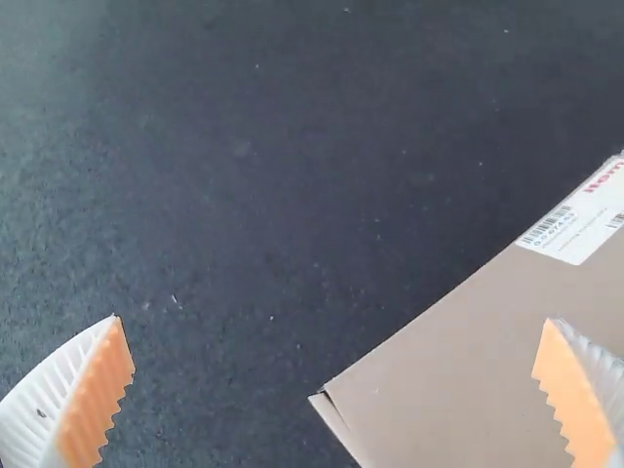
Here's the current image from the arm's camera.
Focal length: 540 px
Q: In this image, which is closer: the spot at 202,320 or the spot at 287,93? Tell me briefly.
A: Closer: the spot at 202,320
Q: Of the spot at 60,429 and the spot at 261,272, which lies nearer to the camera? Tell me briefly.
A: The spot at 60,429, I think.
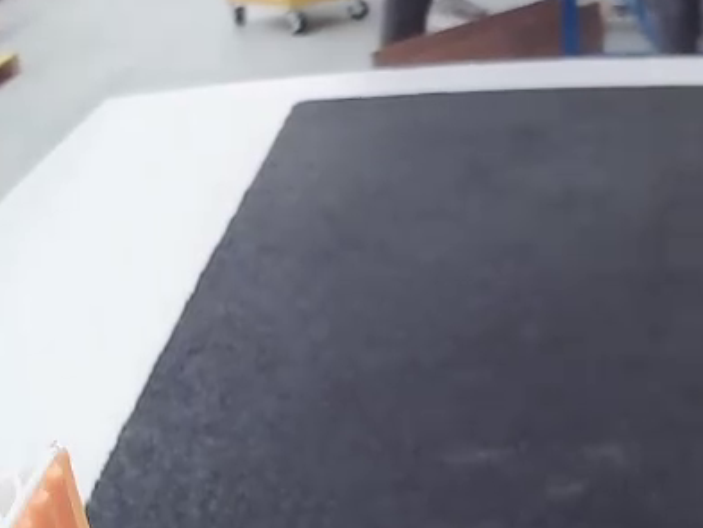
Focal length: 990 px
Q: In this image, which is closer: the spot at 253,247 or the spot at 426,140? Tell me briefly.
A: Closer: the spot at 253,247
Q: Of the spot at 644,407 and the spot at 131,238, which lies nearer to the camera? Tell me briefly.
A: The spot at 644,407, I think.
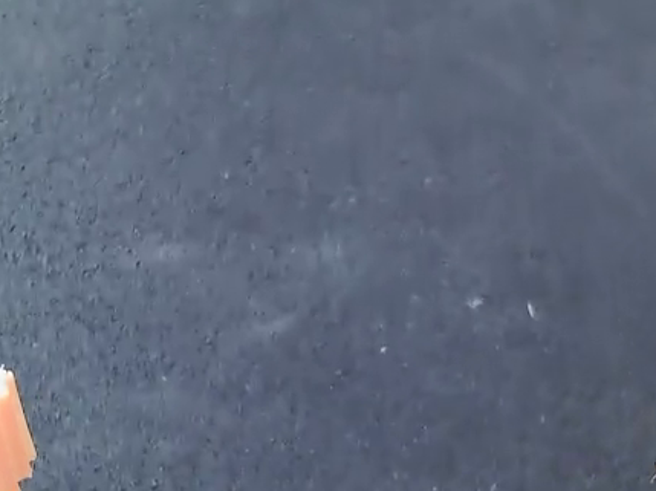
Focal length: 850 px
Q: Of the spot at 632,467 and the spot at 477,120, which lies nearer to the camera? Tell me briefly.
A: The spot at 632,467, I think.
